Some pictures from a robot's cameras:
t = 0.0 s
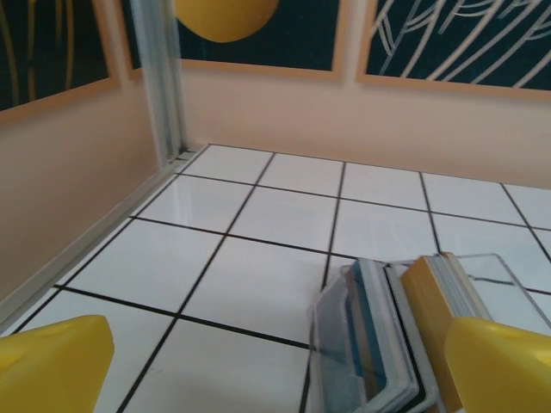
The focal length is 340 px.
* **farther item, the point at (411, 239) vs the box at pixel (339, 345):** The point at (411, 239).
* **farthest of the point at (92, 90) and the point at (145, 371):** The point at (92, 90).
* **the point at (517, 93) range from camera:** 40.0cm.
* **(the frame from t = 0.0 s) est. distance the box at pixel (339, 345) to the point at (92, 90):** 36.5cm.
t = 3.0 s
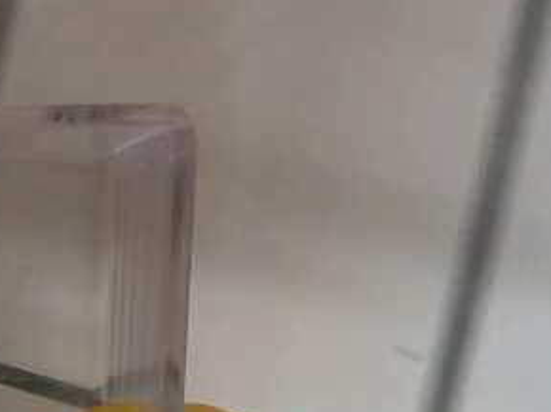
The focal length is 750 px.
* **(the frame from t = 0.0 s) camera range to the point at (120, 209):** 37.2cm.
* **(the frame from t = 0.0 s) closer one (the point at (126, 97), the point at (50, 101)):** The point at (50, 101).
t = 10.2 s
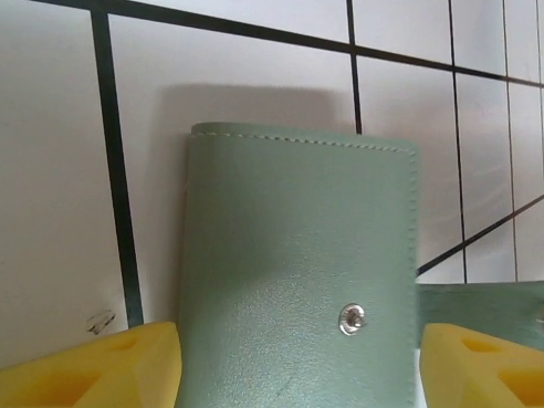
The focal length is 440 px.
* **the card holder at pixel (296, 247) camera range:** 11.6cm.
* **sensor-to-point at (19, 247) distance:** 8.7cm.
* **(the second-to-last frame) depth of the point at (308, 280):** 14.5cm.
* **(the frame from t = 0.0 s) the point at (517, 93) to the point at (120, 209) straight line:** 47.9cm.
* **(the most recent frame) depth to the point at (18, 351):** 8.8cm.
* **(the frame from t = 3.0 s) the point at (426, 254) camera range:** 14.5cm.
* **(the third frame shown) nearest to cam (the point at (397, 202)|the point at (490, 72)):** The point at (397, 202).
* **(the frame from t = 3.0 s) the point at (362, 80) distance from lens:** 14.5cm.
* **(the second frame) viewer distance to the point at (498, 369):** 14.5cm.
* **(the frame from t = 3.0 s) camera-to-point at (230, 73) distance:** 14.5cm.
